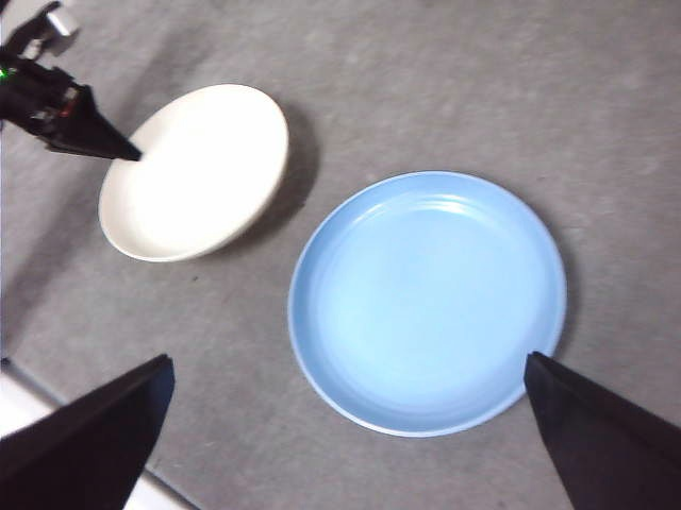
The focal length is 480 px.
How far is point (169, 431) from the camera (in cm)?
39.6
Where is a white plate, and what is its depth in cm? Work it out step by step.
Location: (206, 175)
Endpoints: (120, 250), (271, 99)
Apparent size = √((271 − 120)² + (250 − 99)²) = 214 px
True size ≈ 19.6 cm
Depth = focal length × true size ÷ apparent size = 480 × 19.6 ÷ 214 = 44.0 cm
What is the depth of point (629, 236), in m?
0.339
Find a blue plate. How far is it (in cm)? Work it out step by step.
Location: (429, 282)
Endpoints: (346, 415), (505, 190)
Apparent size = √((505 − 346)² + (415 − 190)²) = 276 px
True size ≈ 19.8 cm
Depth = focal length × true size ÷ apparent size = 480 × 19.8 ÷ 276 = 34.4 cm
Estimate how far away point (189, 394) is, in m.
0.403
